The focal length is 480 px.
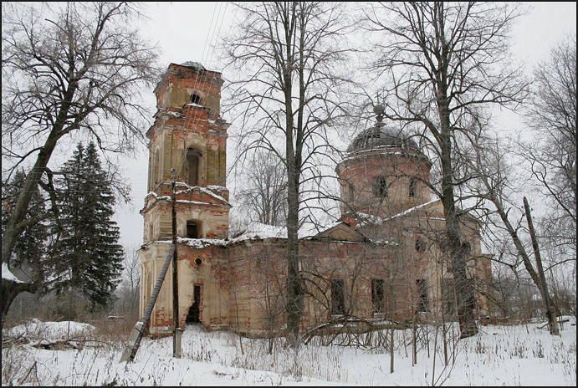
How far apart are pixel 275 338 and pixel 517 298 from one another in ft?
49.4

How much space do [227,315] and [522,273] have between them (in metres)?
13.9

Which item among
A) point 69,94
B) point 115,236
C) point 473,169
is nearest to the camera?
point 69,94

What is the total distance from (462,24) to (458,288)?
9.53 metres

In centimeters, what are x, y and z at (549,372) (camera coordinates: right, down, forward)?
(528, 363, 968)

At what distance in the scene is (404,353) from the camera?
538 inches

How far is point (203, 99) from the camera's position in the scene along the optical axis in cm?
2592

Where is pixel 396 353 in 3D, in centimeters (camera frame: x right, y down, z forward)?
(308, 455, 1359)

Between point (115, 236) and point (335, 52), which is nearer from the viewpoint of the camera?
point (335, 52)

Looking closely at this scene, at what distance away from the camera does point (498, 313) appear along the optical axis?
25.0m

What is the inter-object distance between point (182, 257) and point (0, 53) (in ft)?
49.1

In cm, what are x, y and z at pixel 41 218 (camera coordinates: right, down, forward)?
(-607, 60, 1168)

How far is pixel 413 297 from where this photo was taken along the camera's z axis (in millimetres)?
12711

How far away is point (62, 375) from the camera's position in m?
8.32

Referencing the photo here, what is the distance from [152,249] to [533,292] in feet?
65.2

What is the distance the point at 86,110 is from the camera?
12.4 metres

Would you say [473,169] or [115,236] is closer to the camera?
[473,169]

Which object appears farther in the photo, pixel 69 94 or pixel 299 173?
pixel 299 173

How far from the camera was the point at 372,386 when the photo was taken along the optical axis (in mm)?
8820

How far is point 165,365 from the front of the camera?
33.2ft

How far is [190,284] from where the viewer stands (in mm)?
23047

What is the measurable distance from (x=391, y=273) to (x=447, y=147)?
21.0ft

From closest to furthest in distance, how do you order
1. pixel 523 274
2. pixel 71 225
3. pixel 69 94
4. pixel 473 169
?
1. pixel 69 94
2. pixel 473 169
3. pixel 523 274
4. pixel 71 225
